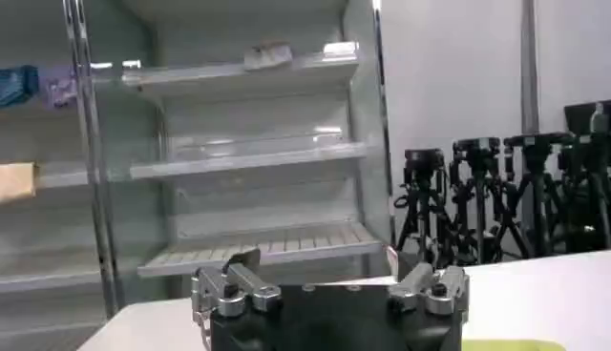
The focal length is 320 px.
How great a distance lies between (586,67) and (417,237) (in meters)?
1.49

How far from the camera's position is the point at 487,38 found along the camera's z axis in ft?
5.82

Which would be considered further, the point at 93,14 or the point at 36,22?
the point at 36,22

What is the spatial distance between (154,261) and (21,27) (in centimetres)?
125.3

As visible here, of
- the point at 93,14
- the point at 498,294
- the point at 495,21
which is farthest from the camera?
the point at 495,21

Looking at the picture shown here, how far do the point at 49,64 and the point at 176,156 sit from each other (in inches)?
28.62

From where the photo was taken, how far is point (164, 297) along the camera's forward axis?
1426 mm

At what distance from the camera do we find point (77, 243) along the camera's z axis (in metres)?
1.48

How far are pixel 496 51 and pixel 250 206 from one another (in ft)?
5.35

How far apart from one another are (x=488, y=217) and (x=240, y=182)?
119.5cm

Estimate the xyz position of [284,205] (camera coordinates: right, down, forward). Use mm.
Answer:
(-105, 126, 1539)

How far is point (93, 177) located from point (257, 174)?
2.247 feet

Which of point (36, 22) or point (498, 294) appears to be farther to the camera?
point (36, 22)

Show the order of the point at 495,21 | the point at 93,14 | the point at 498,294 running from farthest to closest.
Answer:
the point at 495,21 > the point at 93,14 > the point at 498,294

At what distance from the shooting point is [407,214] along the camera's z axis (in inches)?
56.80

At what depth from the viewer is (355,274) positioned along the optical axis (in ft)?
5.07

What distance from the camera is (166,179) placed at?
1485mm

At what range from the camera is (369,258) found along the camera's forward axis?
1531 mm

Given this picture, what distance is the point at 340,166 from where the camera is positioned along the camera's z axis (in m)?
1.53

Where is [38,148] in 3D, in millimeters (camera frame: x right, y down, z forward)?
(-1275, -149, 1487)

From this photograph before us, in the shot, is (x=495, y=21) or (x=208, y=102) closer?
(x=208, y=102)

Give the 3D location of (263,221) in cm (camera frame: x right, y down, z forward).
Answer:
(-21.1, 20.5, 153.6)

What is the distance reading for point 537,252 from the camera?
139.2 cm
